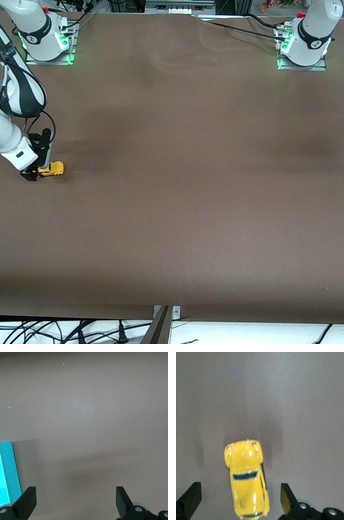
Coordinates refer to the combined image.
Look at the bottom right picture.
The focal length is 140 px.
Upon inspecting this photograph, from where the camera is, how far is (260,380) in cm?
17.9

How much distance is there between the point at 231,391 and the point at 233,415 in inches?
1.28

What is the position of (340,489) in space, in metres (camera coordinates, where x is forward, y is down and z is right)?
(0.194, 0.074, 0.112)

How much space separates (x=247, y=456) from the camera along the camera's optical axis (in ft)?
0.502

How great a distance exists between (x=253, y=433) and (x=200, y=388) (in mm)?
92

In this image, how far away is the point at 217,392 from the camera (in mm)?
176

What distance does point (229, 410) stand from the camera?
178mm

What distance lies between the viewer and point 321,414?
186mm

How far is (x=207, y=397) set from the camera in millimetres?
176

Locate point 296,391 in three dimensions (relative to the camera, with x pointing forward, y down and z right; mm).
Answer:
(182, -59, 48)

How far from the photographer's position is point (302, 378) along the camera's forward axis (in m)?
0.182

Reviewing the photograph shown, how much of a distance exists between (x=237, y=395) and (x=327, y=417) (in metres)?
0.124

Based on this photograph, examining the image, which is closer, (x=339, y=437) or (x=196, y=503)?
(x=196, y=503)

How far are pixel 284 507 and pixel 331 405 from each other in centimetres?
14.2

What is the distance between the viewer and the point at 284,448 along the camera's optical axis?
186 mm

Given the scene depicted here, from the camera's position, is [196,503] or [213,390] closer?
[196,503]
